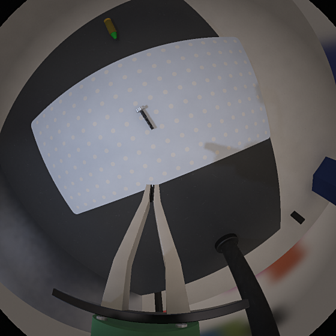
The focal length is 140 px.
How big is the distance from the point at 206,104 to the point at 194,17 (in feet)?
0.839

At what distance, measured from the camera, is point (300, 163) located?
1363 millimetres

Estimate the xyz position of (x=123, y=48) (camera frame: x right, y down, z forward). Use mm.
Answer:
(-97, -264, 208)

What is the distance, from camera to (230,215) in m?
0.372

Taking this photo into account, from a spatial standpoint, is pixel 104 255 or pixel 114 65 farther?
pixel 104 255

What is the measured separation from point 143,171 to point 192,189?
125mm

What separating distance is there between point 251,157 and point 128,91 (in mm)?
337

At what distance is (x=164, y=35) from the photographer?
20.4 cm

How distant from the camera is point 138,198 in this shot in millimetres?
321

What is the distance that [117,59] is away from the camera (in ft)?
0.707

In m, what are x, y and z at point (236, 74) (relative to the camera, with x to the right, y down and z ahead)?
(0.164, -0.226, 0.245)

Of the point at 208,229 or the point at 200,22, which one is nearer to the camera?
the point at 200,22

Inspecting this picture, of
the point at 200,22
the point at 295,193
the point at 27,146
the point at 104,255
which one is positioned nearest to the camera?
the point at 200,22

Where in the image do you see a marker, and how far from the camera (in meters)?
(111, 28), 0.171 meters

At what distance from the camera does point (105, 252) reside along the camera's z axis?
1.249 ft

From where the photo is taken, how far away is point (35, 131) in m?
0.235

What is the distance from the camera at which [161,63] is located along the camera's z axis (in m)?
0.229

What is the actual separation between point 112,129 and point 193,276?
66.7 centimetres

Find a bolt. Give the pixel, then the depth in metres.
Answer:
(144,116), 0.253 metres
